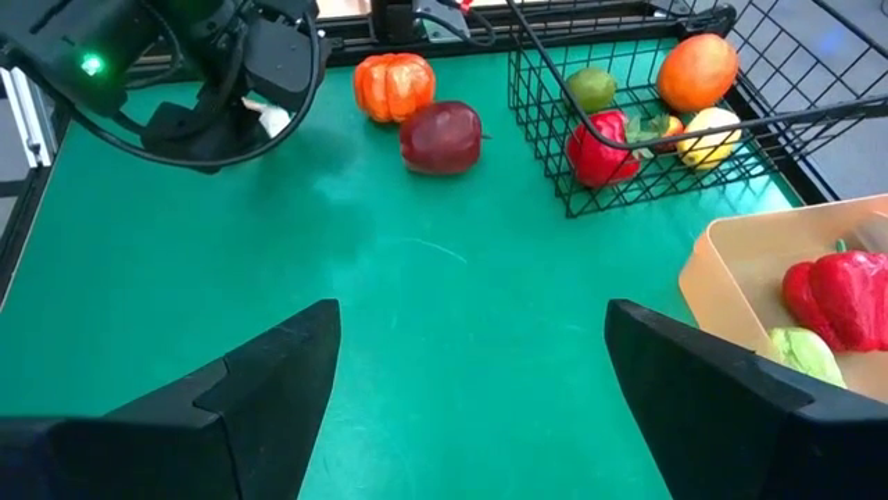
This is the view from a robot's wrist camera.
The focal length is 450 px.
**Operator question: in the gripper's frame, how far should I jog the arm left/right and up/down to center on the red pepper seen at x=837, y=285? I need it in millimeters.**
The gripper should go 277 millimeters right and 85 millimeters down.

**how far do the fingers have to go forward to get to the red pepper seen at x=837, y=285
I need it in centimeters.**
The red pepper seen at x=837, y=285: 20 centimeters.

